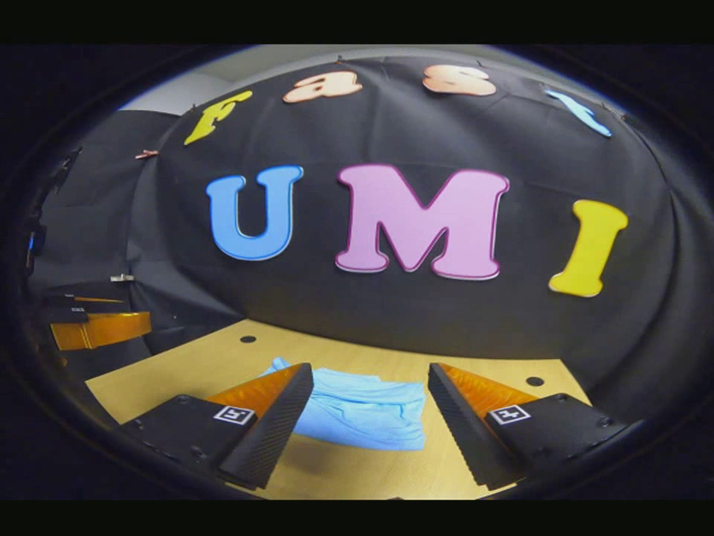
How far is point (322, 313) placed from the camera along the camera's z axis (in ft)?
2.04

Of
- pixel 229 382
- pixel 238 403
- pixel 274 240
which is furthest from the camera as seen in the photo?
pixel 274 240

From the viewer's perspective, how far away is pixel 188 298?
1.956 feet

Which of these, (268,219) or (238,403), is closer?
(238,403)

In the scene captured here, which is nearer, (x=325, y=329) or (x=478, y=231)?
(x=478, y=231)

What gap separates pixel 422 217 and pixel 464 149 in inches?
8.28

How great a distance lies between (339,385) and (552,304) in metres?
0.61

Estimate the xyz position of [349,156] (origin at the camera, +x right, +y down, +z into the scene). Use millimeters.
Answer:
(-21, -286, 446)

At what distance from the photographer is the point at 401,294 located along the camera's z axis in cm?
53.6

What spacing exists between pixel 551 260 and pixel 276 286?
750 mm

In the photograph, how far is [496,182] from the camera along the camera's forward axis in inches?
14.62

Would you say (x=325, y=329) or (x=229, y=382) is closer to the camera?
(x=229, y=382)

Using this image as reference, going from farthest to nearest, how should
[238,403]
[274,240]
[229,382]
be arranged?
1. [274,240]
2. [229,382]
3. [238,403]

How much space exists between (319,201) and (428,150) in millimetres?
281

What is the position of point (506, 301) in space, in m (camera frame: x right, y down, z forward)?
(0.370, 0.085, 0.459)

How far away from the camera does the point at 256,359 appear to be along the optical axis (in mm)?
538

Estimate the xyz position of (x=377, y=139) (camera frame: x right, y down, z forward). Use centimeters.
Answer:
(3.9, -32.5, 41.5)

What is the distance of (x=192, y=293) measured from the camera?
599mm

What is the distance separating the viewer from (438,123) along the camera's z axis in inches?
14.10

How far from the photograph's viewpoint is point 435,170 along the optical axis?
40.7cm

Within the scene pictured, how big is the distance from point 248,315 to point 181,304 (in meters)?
0.27

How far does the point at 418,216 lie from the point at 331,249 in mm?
220

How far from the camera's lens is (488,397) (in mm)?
78
